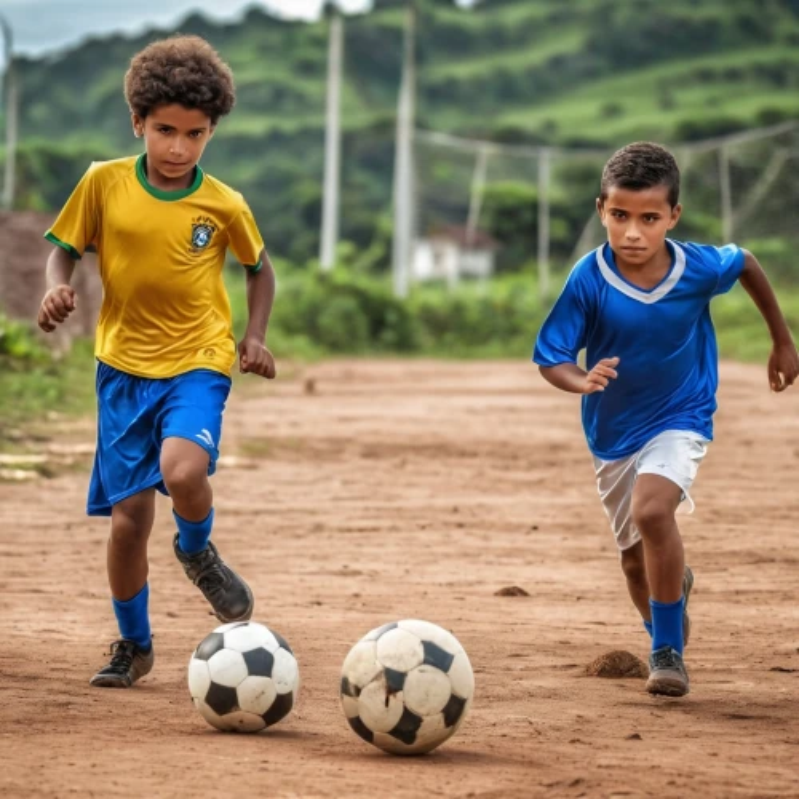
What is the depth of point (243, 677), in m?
9.992
